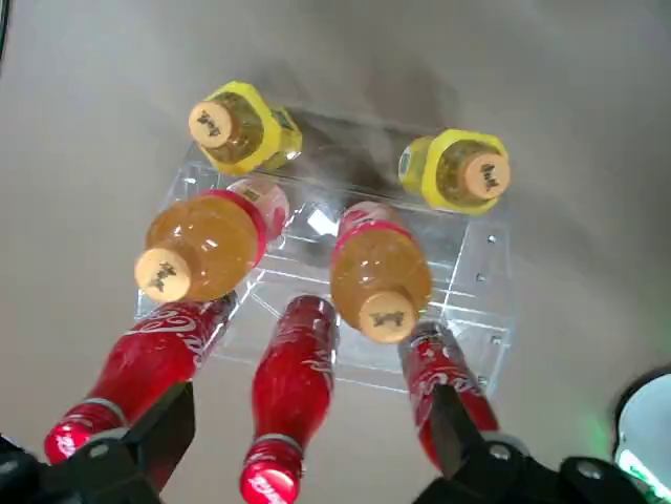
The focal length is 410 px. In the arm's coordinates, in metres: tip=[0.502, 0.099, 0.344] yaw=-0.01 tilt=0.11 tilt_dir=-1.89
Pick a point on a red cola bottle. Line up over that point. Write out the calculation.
Red cola bottle: at (291, 387)
Going straight down, the gripper lands at: (331, 305)
Gap right in the image ≈ -0.021 m
Gap up in the image ≈ -0.040 m
Image right, in the arm's axes = (cos(yaw), sin(yaw)) = (cos(-0.01), sin(-0.01)) = (1.000, -0.010)
Image up, in the arm's axes = (-sin(yaw), cos(yaw)) = (0.010, 1.000)
Move = gap right × image right + gap up × image up = -0.021 × (1.000, -0.010) + (-0.040) × (0.010, 1.000) = (-0.021, -0.040) m
Goal = tip + move = (0.502, 0.099) + (-0.021, -0.040) = (0.481, 0.059) m
Distance to move = √((-0.021)² + (-0.040)²) = 0.045 m
Already lined up (within 0.02 m)? 0.045 ≥ 0.02, so no
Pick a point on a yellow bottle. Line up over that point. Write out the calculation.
Yellow bottle: at (457, 170)
Going straight down, the gripper lands at: (331, 305)
Gap right in the image ≈ 0.084 m
Gap up in the image ≈ 0.078 m
Image right, in the arm's axes = (cos(yaw), sin(yaw)) = (cos(-0.01), sin(-0.01)) = (1.000, -0.010)
Image up, in the arm's axes = (-sin(yaw), cos(yaw)) = (0.010, 1.000)
Move = gap right × image right + gap up × image up = 0.084 × (1.000, -0.010) + 0.078 × (0.010, 1.000) = (0.085, 0.077) m
Goal = tip + move = (0.502, 0.099) + (0.085, 0.077) = (0.587, 0.176) m
Distance to move = √(0.085² + 0.077²) = 0.115 m
Already lined up (within 0.02 m)? 0.115 ≥ 0.02, so no
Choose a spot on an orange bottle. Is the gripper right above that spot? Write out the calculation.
Orange bottle: at (381, 275)
Going straight down, the gripper lands at: (331, 305)
Gap right in the image ≈ 0.030 m
Gap up in the image ≈ 0.021 m
Image right, in the arm's axes = (cos(yaw), sin(yaw)) = (cos(-0.01), sin(-0.01)) = (1.000, -0.010)
Image up, in the arm's axes = (-sin(yaw), cos(yaw)) = (0.010, 1.000)
Move = gap right × image right + gap up × image up = 0.030 × (1.000, -0.010) + 0.021 × (0.010, 1.000) = (0.030, 0.021) m
Goal = tip + move = (0.502, 0.099) + (0.030, 0.021) = (0.532, 0.120) m
Distance to move = √(0.030² + 0.021²) = 0.037 m
Lined up (within 0.02 m)? 0.037 ≥ 0.02, so no
